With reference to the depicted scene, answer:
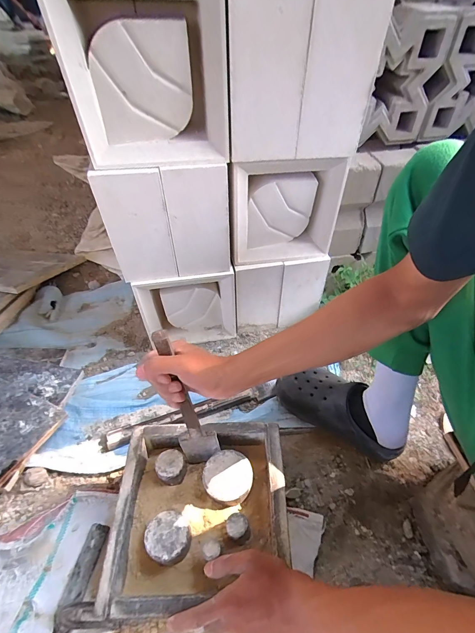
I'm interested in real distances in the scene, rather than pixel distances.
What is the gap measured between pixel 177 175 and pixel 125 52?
0.14 meters

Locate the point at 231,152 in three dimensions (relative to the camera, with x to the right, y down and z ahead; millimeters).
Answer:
(-7, -246, 501)

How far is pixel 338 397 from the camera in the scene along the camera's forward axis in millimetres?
579

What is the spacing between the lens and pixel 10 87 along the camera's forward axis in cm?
162.9

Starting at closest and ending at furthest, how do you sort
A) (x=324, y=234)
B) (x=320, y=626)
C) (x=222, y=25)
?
(x=320, y=626) → (x=222, y=25) → (x=324, y=234)

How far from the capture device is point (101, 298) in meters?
0.88

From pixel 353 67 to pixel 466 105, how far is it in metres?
0.39

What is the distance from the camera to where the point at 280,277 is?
2.233ft

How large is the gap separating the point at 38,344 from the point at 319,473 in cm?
67.3

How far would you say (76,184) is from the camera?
1.30 metres

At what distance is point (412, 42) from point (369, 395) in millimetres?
627

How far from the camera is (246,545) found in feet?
1.38

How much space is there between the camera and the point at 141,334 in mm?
782

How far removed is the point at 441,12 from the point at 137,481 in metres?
0.92

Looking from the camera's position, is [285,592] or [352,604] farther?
[285,592]

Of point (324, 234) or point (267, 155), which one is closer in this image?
point (267, 155)

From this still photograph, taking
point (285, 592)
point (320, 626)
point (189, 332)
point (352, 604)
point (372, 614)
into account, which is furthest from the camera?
point (189, 332)

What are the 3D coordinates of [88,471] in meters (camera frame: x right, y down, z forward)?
(-0.272, 0.288, 0.573)

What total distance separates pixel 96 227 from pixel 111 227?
65.5cm

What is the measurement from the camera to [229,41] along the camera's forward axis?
1.388ft

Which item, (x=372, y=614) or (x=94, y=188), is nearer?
(x=372, y=614)

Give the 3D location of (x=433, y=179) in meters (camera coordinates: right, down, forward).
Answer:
(0.257, -0.176, 0.414)

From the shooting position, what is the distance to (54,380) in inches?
26.20
